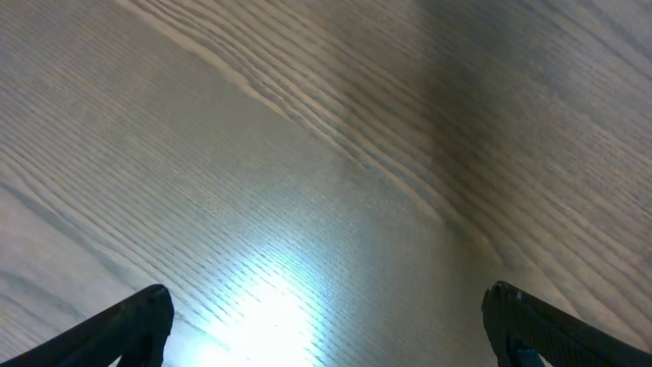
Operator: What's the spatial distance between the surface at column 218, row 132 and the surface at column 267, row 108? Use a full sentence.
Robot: The vector from the surface at column 218, row 132 to the surface at column 267, row 108 has a length of 4.7 cm.
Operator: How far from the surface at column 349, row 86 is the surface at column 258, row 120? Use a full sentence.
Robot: Between the surface at column 258, row 120 and the surface at column 349, row 86, the distance is 8.3 cm.
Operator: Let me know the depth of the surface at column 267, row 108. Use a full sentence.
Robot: The distance between the lens and the surface at column 267, row 108 is 28.3 cm.
